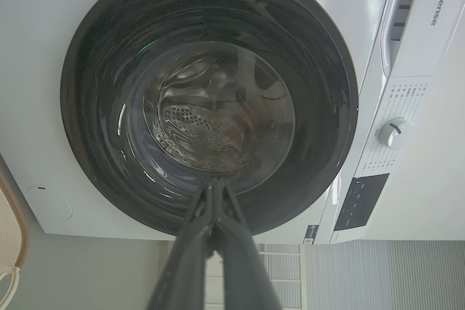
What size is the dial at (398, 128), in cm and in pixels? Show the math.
Real size ≈ 5.4 cm
Endpoints: (387, 146), (405, 119)
Size in the image = sqrt((405 - 387)^2 + (146 - 119)^2) = 32 px
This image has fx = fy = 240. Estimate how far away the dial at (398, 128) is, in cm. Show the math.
Depth = focal length * real size / size in the image = 240 * 5.4 / 32 = 40.5 cm
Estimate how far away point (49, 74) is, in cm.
40.7
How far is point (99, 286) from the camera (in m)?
0.961
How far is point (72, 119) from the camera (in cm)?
41.3
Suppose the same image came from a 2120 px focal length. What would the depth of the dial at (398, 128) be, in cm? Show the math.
Depth = focal length * real size / size in the image = 2120 * 5.4 / 32 = 357.8 cm
